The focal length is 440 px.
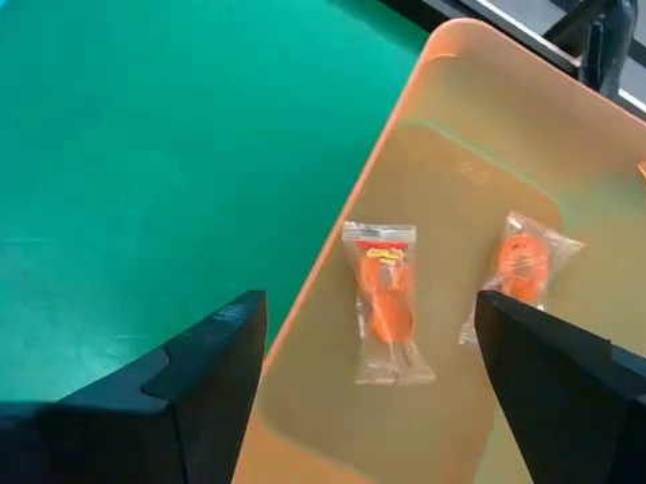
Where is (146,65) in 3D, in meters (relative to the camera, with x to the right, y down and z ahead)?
(-0.083, -0.084, 0.210)

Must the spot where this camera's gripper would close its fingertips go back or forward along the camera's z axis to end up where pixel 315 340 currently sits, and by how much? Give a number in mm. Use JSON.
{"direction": "forward", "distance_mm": 90}

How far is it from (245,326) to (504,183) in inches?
7.27

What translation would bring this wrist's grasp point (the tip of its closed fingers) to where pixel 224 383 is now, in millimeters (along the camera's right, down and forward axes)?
(-32, 6, -33)

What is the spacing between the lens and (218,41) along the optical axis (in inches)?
8.58

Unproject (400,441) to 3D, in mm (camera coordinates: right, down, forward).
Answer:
(35, 91, 199)

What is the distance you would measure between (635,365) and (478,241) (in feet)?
0.510

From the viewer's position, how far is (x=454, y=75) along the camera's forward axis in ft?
0.624

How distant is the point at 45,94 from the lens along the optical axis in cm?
20.0

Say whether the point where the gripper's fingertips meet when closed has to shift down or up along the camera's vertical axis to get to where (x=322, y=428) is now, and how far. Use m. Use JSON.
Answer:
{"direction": "down", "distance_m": 0.064}

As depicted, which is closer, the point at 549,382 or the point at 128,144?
the point at 549,382

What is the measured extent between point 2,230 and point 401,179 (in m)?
0.178

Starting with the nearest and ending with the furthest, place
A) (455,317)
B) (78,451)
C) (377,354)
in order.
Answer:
(78,451) < (377,354) < (455,317)

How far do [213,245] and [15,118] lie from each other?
0.102 metres

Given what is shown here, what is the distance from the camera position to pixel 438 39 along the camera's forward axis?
16.5cm

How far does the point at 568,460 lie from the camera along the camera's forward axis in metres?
0.072

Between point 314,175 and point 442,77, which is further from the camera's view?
point 314,175

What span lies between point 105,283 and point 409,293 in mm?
133

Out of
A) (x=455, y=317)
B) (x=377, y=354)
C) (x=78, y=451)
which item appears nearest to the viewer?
(x=78, y=451)

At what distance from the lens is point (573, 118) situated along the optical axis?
0.182 meters

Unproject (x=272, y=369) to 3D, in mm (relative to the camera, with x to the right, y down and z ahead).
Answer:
(-22, 56, 194)

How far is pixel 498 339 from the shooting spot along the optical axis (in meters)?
0.094

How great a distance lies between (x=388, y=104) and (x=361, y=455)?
17.1 centimetres

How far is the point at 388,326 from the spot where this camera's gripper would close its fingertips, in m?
0.083

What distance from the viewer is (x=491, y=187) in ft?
0.738

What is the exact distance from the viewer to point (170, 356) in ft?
0.231

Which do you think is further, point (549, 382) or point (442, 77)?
point (442, 77)
